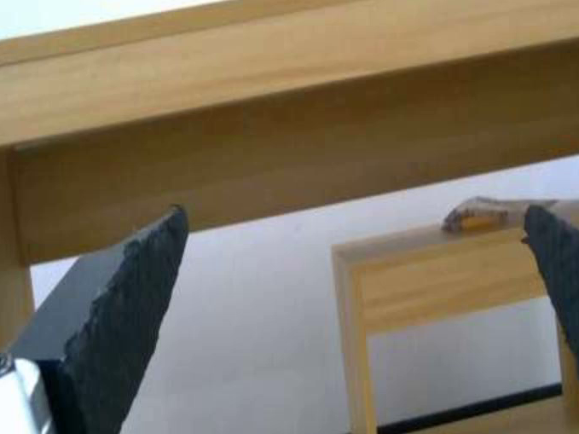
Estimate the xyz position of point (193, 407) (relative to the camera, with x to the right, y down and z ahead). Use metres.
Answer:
(-0.273, 0.413, 1.211)

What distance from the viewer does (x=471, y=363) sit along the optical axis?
120.1 cm

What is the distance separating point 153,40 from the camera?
0.55 meters

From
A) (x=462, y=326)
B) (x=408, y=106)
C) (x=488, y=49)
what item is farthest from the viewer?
(x=462, y=326)

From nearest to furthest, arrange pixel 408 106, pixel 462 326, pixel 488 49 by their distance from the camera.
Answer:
1. pixel 488 49
2. pixel 408 106
3. pixel 462 326

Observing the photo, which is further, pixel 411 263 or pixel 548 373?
pixel 548 373

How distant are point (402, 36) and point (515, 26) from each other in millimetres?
157

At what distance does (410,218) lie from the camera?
1.19 meters

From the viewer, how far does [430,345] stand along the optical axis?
120.1 centimetres

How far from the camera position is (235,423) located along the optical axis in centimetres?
121.3

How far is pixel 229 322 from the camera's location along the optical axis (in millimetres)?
1203

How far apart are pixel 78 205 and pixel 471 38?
79.1 cm

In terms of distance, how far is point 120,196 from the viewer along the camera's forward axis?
2.953 ft

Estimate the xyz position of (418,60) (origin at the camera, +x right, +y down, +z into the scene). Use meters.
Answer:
(0.171, -0.157, 0.538)

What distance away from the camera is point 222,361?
1.21 m

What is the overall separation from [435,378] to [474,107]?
631 millimetres

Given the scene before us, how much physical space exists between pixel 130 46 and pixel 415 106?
1.928 ft

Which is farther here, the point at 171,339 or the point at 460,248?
the point at 171,339

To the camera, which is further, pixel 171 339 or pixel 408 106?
pixel 171 339

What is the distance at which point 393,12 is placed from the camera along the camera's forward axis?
540mm

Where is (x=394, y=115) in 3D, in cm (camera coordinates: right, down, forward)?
(22.9, -16.6, 88.9)

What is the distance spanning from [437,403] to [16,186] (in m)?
1.15

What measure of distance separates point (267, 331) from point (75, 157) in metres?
0.59
